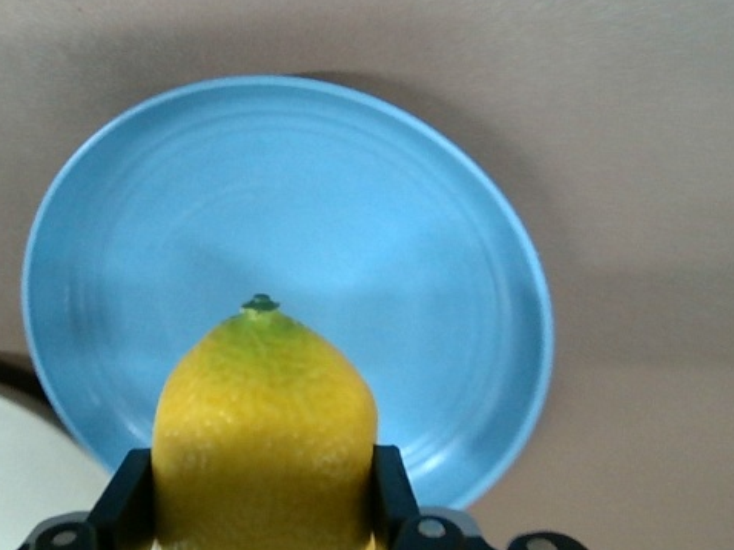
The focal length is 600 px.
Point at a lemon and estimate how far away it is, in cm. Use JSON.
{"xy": [264, 460], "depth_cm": 13.1}
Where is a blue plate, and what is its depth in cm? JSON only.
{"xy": [315, 252], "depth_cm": 22.6}
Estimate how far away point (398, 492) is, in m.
0.132
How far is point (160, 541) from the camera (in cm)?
14.1
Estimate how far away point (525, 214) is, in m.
0.216
